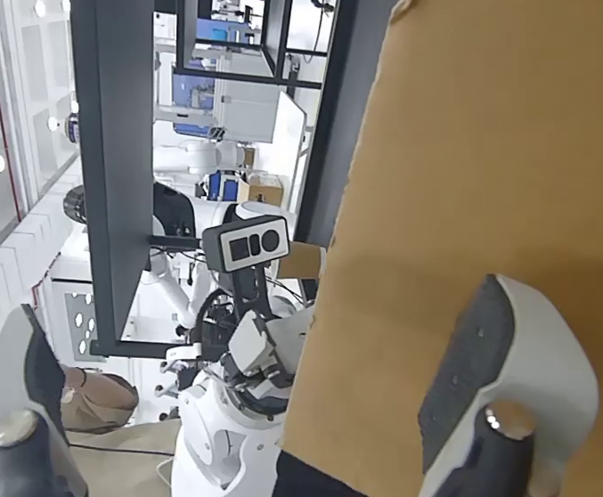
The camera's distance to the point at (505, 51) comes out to 11cm.
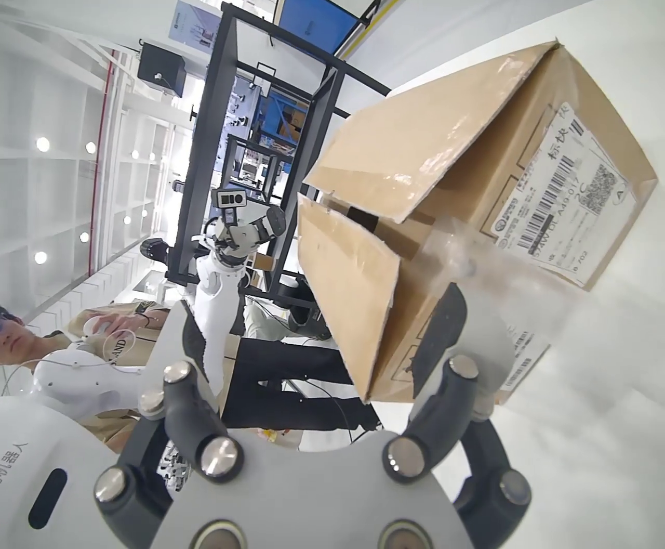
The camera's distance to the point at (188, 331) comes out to 10cm.
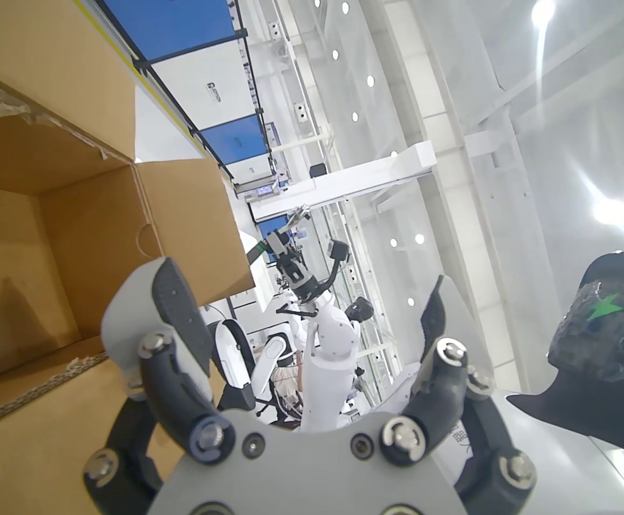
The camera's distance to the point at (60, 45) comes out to 22cm.
